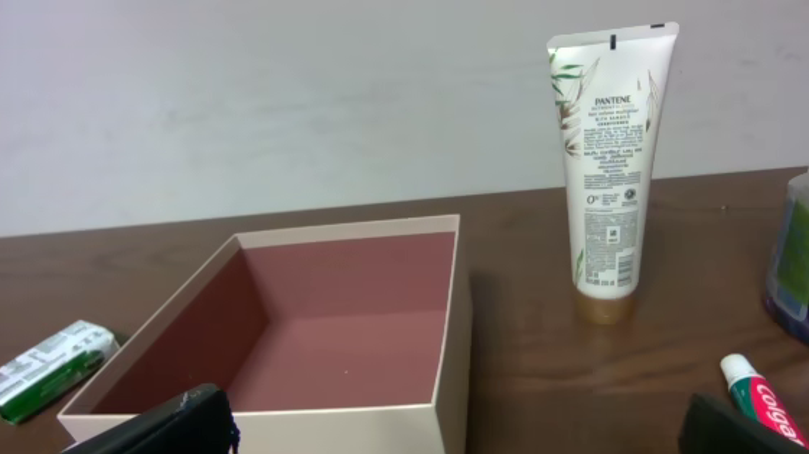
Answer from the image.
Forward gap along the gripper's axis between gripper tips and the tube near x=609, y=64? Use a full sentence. Moving straight along its axis, the tool tip reaches the level of the tube near x=609, y=64 after 24.2cm.
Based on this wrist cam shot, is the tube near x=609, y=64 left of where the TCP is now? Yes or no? No
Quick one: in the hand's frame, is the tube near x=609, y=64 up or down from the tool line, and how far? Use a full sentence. The gripper's vertical error to the tube near x=609, y=64, expressed in its own frame, is 6.0cm up.
